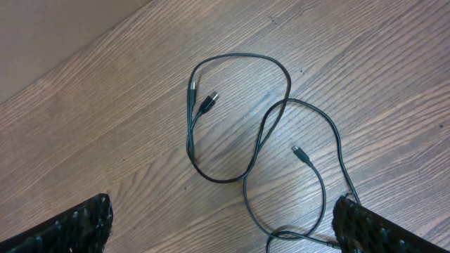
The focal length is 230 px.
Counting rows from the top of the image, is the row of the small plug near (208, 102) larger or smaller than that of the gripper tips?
smaller
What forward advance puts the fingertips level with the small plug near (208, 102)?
approx. 28 cm
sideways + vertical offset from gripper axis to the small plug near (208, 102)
3 cm left, 6 cm down
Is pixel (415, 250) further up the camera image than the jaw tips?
no
